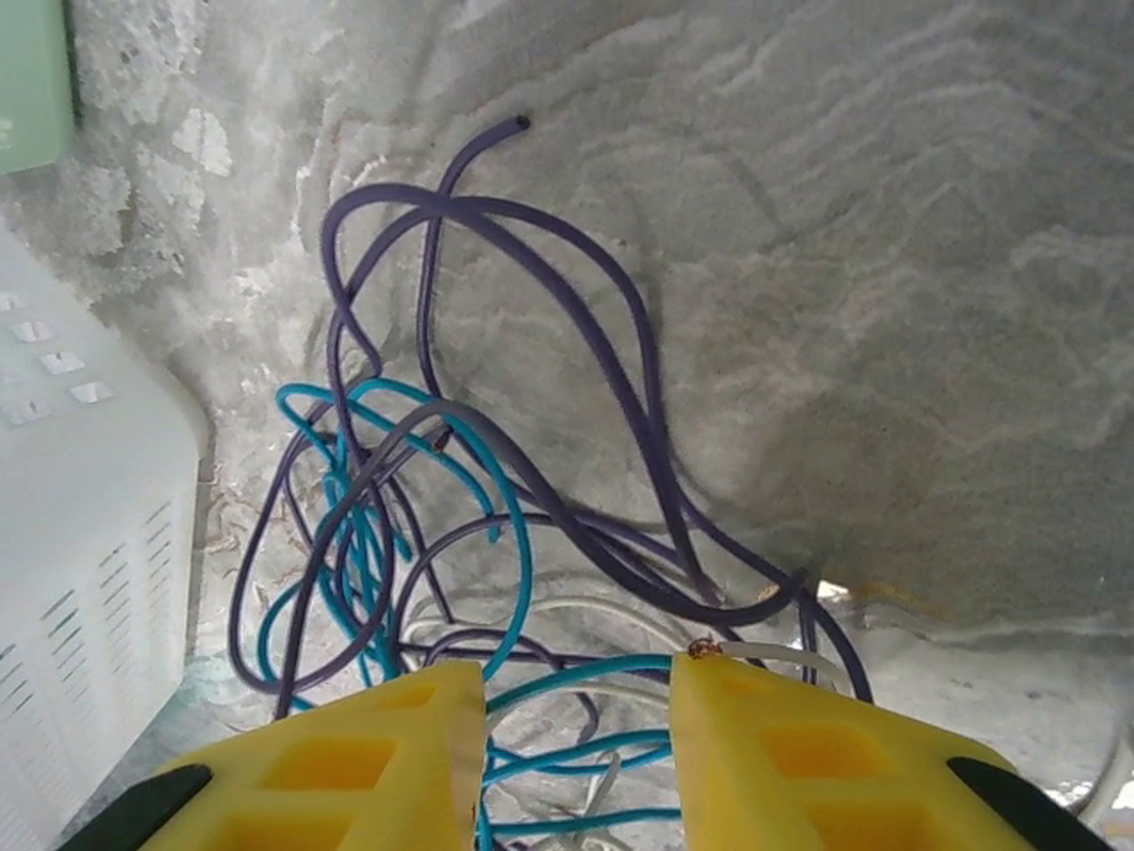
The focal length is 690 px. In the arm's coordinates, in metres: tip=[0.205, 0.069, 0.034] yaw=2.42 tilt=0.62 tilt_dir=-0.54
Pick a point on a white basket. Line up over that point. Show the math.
White basket: at (100, 429)
Spot straight below the gripper: (649, 598)
Error right in the picture: about -0.121 m
Error up in the picture: about 0.003 m
Picture right, in the arm's axes = (cos(yaw), sin(yaw)) = (cos(2.42), sin(2.42)) = (-0.751, 0.661)
Picture up, in the arm's axes = (-sin(yaw), cos(yaw)) = (-0.661, -0.751)
Move = error right * picture right + error up * picture up = -0.121 * (-0.751, 0.661) + 0.003 * (-0.661, -0.751) = (0.089, -0.082) m
Target = tip + move = (0.205, 0.069) + (0.089, -0.082) = (0.294, -0.013) m
Distance to move = sqrt(0.089^2 + (-0.082)^2) = 0.121 m
Lined up before the move (within 0.02 m)? 0.121 >= 0.02, so no
